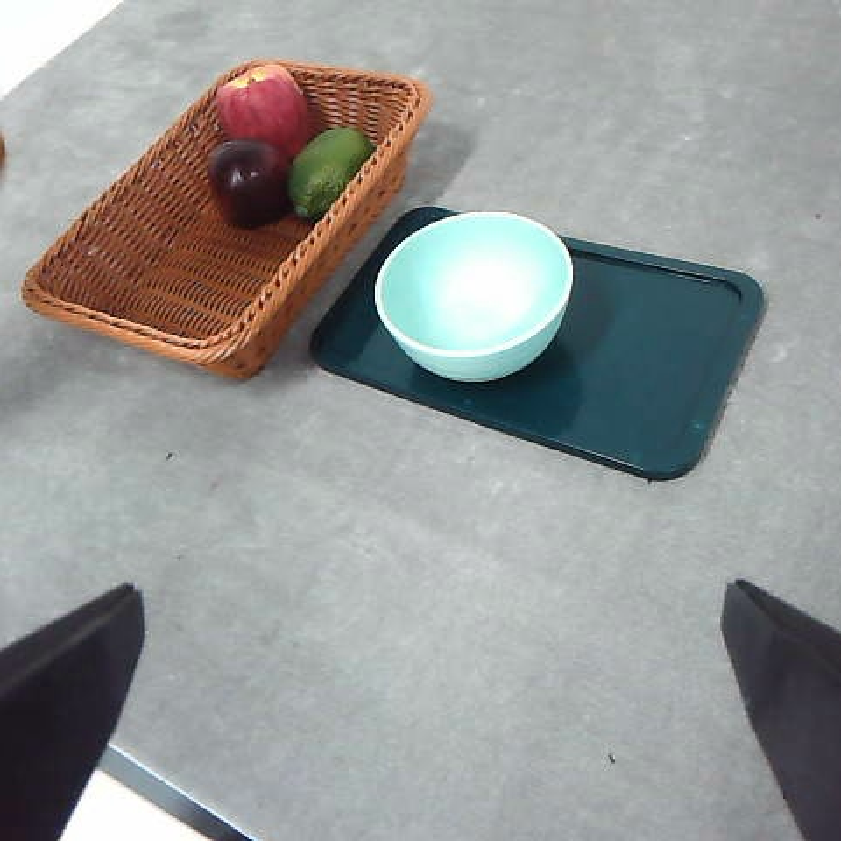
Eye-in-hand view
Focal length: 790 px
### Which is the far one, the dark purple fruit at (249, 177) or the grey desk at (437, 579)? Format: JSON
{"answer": "dark purple fruit"}

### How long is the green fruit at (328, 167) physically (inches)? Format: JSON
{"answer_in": 3.0}

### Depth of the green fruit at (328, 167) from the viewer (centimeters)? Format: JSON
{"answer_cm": 56.2}

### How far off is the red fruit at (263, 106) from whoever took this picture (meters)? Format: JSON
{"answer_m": 0.596}

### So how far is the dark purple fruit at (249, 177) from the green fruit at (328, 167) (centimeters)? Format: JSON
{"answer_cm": 5.8}

